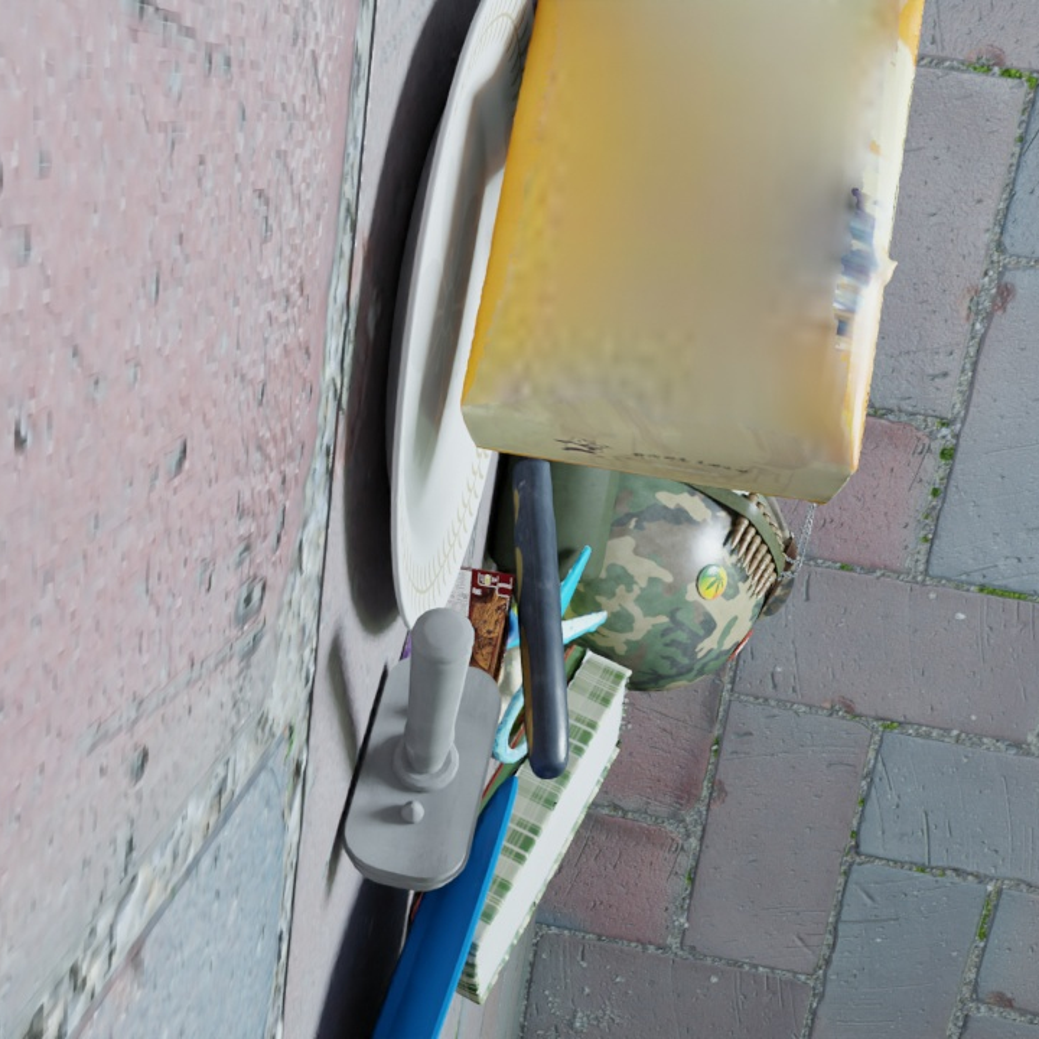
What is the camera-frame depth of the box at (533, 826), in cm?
81.2
